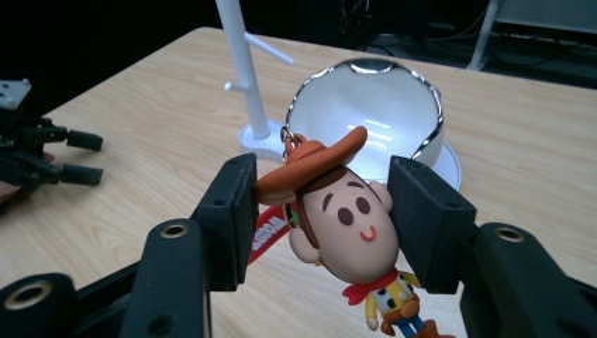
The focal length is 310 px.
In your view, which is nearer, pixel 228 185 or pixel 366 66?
pixel 228 185

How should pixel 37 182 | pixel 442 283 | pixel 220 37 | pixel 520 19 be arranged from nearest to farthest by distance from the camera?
pixel 442 283 < pixel 37 182 < pixel 220 37 < pixel 520 19

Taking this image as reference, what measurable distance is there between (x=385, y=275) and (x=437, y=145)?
7.15 inches

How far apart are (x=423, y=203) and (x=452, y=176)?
0.815 feet

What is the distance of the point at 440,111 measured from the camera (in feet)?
0.788

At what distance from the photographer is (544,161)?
0.314 meters

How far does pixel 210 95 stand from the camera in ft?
1.615

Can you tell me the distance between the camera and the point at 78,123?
489 millimetres

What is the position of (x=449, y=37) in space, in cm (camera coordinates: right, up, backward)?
(88.5, 76.7, -177.3)

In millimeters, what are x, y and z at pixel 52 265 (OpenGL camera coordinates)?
(-248, -98, -307)

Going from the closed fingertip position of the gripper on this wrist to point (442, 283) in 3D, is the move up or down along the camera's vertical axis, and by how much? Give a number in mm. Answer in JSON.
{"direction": "down", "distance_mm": 23}

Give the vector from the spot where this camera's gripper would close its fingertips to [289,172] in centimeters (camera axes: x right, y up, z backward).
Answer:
(-1.1, 0.5, 1.9)

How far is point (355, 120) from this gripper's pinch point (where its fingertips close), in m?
0.231

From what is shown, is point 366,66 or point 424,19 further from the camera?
point 424,19

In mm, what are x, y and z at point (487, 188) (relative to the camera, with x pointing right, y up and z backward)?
(187, -19, -300)

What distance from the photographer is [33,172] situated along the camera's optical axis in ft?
1.059

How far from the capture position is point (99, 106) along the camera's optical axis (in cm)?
51.8

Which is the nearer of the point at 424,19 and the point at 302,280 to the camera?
the point at 302,280

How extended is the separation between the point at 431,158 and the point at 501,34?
1.947 metres

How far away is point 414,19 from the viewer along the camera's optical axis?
1.662m

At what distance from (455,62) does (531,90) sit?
1.395 m

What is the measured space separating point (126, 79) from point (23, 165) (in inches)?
11.95

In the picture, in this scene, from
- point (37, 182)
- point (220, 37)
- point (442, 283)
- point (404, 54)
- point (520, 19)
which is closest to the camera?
point (442, 283)

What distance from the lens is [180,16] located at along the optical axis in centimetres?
102.1

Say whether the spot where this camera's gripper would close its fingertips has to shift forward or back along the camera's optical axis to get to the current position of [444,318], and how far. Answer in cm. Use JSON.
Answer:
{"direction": "forward", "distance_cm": 11.3}

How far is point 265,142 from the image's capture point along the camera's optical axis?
371 millimetres

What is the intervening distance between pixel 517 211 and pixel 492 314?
10.58 inches
